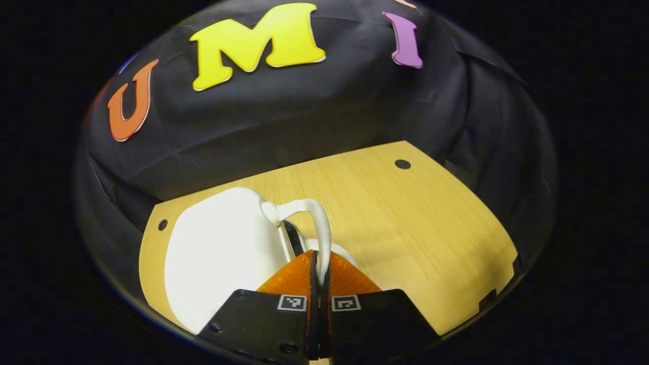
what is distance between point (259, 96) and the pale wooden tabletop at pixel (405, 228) Approx. 18.9 inches.
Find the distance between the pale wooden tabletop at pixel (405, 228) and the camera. Approx. 11.6 inches.
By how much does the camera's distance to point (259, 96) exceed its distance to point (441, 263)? Approx. 4.0 inches.
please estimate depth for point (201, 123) Approx. 11.8 inches.
